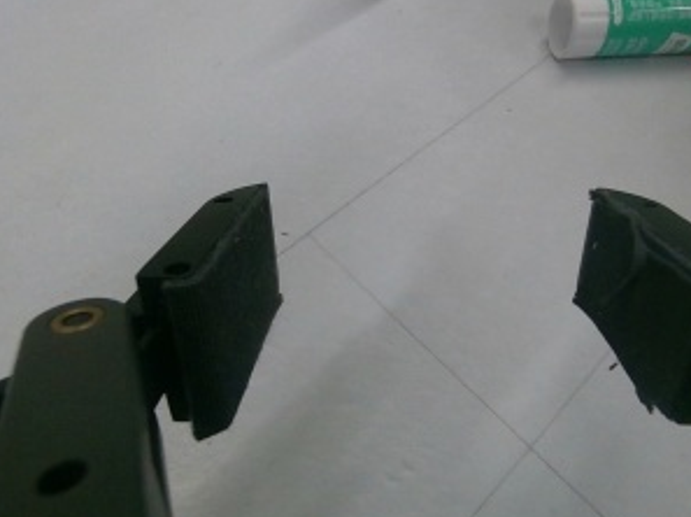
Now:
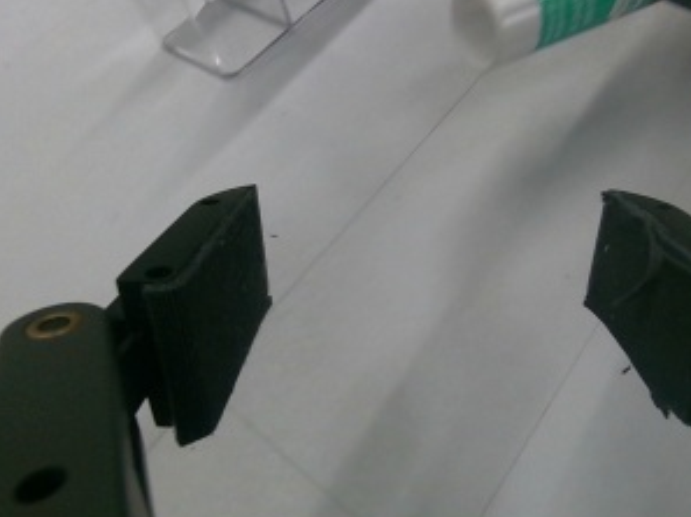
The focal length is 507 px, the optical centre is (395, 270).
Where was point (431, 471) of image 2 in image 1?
[530, 346]
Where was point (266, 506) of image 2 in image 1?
[364, 349]
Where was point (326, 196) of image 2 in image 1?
[440, 91]
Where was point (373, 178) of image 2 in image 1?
[486, 86]
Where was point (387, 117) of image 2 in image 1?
[503, 37]
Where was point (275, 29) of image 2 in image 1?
out of view
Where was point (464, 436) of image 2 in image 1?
[562, 322]
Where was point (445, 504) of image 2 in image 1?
[541, 376]
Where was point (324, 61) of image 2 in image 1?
out of view
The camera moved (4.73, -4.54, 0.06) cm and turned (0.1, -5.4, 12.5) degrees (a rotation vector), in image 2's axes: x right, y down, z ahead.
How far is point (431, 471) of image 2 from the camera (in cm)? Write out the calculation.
In image 1: (530, 346)
Lens distortion: small
Without the rotation = (530, 346) rotated by (-0.1, 5.4, -12.5) degrees = (596, 312)
Shift in x = 596 - 431 = 165 px
Pixels from centre = 596 - 395 = 201 px
Depth = (focal length · move right - pixels from centre · move ahead) / shift = (507 · 4.73 - 201 · 0.06) / 165 = (2398.11 - 12.06) / 165 = 2386.05 / 165 = 14.5 cm
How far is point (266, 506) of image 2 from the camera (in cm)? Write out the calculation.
In image 1: (364, 349)
Lens distortion: small
Without the rotation = (364, 349) rotated by (-0.1, 5.4, -12.5) degrees = (429, 350)
Shift in x = 429 - 266 = 163 px
Pixels from centre = 429 - 395 = 34 px
Depth = (focal length · move right - pixels from centre · move ahead) / shift = (507 · 4.73 - 34 · 0.06) / 163 = (2398.11 - 2.04) / 163 = 2396.07 / 163 = 14.7 cm
